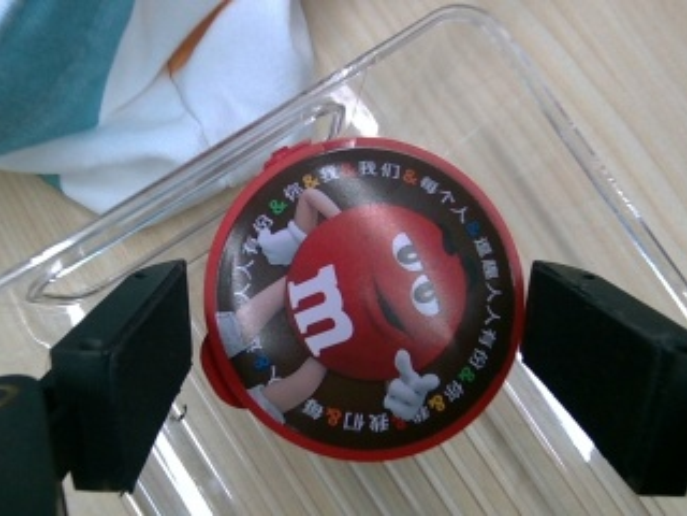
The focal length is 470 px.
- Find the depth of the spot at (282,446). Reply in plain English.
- About 16.3 cm.
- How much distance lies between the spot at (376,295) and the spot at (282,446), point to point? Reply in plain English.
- Around 10.4 cm.
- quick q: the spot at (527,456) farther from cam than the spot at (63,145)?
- Yes
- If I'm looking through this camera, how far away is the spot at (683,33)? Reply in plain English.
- 20.6 cm.
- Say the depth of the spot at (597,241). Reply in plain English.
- The depth is 18.9 cm.
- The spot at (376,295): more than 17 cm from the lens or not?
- No
